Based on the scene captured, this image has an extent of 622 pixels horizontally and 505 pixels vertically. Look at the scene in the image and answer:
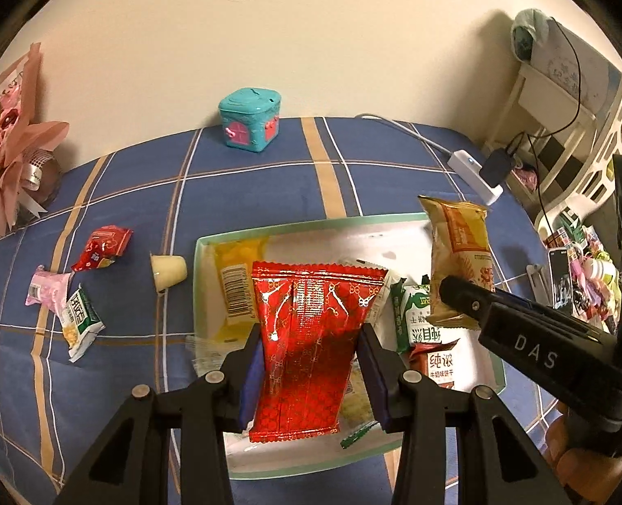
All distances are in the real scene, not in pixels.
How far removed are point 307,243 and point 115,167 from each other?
0.399 metres

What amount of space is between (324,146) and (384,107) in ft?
0.644

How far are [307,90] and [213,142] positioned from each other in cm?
19.6

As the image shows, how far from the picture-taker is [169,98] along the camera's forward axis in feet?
1.118

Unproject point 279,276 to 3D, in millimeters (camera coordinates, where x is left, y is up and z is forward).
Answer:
(13, -10, 101)

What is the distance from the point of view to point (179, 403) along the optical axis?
63mm

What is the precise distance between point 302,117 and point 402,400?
1.604ft

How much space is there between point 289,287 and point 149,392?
0.069 m

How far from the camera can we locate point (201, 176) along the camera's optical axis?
0.331 meters

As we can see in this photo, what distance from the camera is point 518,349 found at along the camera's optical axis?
0.064m

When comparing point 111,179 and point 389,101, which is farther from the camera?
point 389,101

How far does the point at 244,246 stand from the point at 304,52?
0.361 meters

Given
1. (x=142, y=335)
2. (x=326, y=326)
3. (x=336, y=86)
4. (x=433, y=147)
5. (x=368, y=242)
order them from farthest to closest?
1. (x=433, y=147)
2. (x=336, y=86)
3. (x=368, y=242)
4. (x=142, y=335)
5. (x=326, y=326)

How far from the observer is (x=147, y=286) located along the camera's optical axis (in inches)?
9.44

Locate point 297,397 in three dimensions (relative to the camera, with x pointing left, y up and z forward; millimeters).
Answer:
(7, -73, 112)

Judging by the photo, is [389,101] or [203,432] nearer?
[203,432]

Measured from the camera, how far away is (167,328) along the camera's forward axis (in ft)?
0.717

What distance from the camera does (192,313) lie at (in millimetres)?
231

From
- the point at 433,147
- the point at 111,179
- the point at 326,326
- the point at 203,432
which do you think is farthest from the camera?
the point at 433,147

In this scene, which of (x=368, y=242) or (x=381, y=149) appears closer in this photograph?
(x=368, y=242)

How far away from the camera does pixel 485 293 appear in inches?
4.41

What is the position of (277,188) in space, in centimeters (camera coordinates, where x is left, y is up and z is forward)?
(4.5, 8.5, 32.4)

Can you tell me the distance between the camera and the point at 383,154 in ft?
1.284
